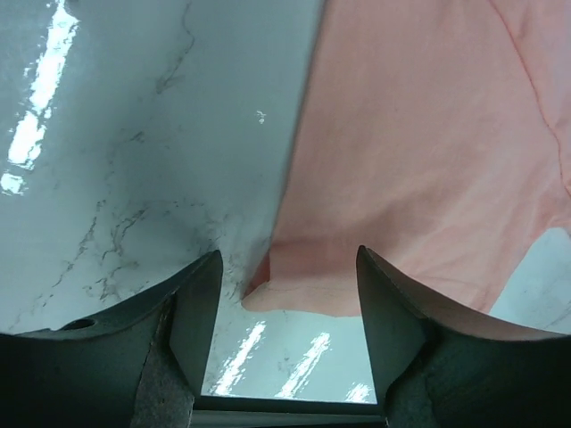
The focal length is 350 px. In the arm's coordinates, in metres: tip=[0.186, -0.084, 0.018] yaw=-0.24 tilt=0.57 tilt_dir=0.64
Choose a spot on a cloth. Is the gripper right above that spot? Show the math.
Cloth: pixel (431, 160)
Spot straight below the gripper: (276, 244)
Error right in the image ≈ 0.080 m
Error up in the image ≈ 0.030 m
Image right, in the arm's axes = (cos(yaw), sin(yaw)) = (cos(-0.24), sin(-0.24)) = (0.971, -0.238)
Image up, in the arm's axes = (-sin(yaw), cos(yaw)) = (0.238, 0.971)
Move = error right × image right + error up × image up = 0.080 × (0.971, -0.238) + 0.030 × (0.238, 0.971) = (0.085, 0.010) m
New position = tip + move = (0.186, -0.084) + (0.085, 0.010) = (0.271, -0.074) m
Length of the move = √(0.085² + 0.010²) = 0.086 m
Lined up (within 0.02 m)? 0.086 ≥ 0.02, so no
